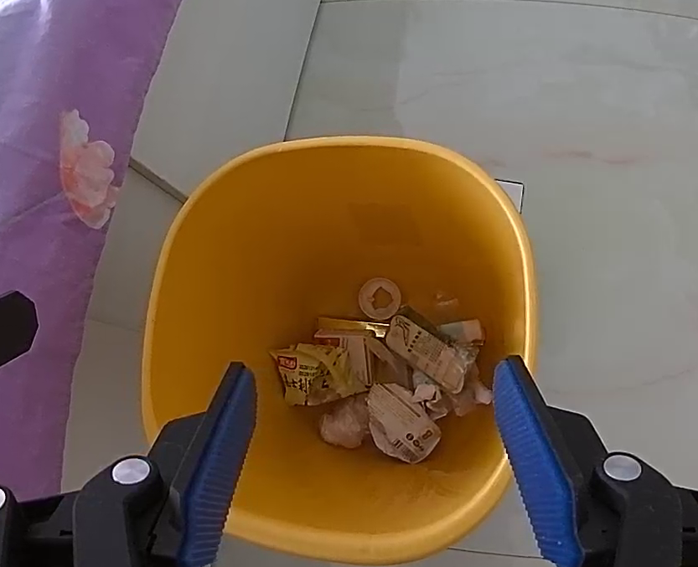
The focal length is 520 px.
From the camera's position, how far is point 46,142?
0.908 ft

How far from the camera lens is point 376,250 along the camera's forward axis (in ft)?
1.41

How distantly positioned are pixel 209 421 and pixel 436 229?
280 mm

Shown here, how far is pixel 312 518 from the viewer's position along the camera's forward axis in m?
0.26

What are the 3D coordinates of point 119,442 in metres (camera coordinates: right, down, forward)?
(-0.229, 0.161, 0.462)

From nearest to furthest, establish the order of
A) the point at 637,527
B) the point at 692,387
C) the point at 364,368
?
1. the point at 637,527
2. the point at 364,368
3. the point at 692,387

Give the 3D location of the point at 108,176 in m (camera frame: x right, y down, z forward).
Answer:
(-0.169, -0.072, 0.328)

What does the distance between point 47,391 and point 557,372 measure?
520 millimetres

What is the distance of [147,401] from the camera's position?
0.893ft

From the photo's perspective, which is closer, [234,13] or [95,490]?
[95,490]

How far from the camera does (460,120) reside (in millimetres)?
668

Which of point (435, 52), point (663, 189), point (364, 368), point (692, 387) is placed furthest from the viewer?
point (435, 52)

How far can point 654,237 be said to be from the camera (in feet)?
1.85

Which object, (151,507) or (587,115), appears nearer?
(151,507)

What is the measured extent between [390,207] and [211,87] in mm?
317

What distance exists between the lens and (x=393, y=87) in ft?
2.32

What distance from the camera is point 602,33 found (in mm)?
636

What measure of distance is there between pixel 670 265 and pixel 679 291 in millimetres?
34

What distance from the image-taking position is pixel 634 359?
0.54 meters

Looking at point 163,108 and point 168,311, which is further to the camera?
point 163,108

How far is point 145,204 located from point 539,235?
455 mm

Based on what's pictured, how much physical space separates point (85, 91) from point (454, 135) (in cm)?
49.4

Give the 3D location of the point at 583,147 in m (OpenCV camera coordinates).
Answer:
(0.308, -0.175, 0.612)
